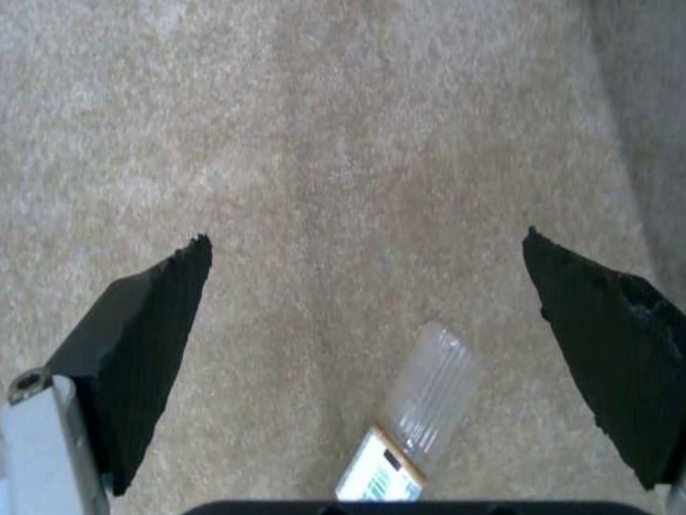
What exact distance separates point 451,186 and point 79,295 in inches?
13.21

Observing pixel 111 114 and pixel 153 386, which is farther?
pixel 111 114

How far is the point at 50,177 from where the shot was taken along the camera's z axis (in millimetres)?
336

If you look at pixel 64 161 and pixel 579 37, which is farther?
pixel 579 37

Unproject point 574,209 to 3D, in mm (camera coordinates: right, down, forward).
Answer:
(219, -34, 367)

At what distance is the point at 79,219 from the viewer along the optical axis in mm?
333

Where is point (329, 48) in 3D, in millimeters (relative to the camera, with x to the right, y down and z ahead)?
(-13, -153, 375)

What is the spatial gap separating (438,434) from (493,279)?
118 mm

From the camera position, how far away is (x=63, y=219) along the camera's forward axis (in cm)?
33.2

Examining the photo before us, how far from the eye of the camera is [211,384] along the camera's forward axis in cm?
32.1

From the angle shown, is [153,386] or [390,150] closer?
[153,386]

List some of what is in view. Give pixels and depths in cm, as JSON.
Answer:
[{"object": "bottle", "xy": [417, 433], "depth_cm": 29.3}]

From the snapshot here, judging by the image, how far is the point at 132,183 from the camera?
0.340 metres

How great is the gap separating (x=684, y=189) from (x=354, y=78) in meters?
0.332

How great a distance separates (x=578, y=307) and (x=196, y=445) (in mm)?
299

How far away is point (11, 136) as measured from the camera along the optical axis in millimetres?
338

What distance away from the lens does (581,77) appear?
1.288 feet

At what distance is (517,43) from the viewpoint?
392 millimetres
